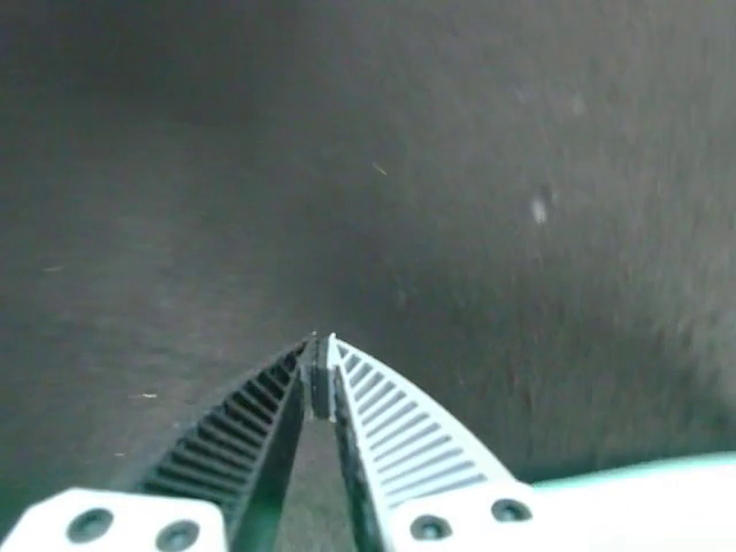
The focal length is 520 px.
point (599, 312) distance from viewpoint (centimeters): 21
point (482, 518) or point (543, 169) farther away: point (543, 169)
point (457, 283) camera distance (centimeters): 20
